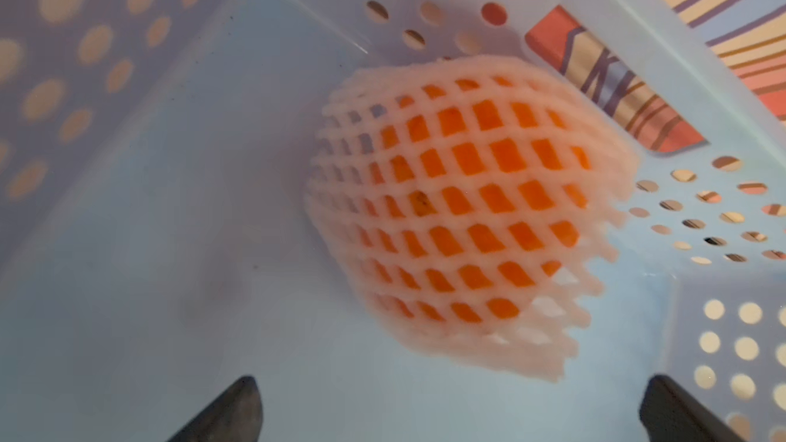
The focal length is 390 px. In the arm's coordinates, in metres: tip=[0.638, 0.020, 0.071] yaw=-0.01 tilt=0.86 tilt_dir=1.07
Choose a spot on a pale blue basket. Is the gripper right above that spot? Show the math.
Pale blue basket: pixel (71, 330)
Going straight down, the gripper lands at: (387, 367)
Error right in the picture ≈ -0.085 m
Error up in the picture ≈ 0.014 m
Picture right, in the arm's axes = (cos(yaw), sin(yaw)) = (cos(-0.01), sin(-0.01)) = (1.000, -0.010)
Picture up, in the arm's axes = (-sin(yaw), cos(yaw)) = (0.010, 1.000)
Move = error right × picture right + error up × picture up = -0.085 × (1.000, -0.010) + 0.014 × (0.010, 1.000) = (-0.085, 0.015) m
Goal = tip + move = (0.638, 0.020) + (-0.085, 0.015) = (0.553, 0.035) m
Length of the move = √((-0.085)² + 0.015²) = 0.086 m
Lined up (within 0.02 m)? 0.086 ≥ 0.02, so no
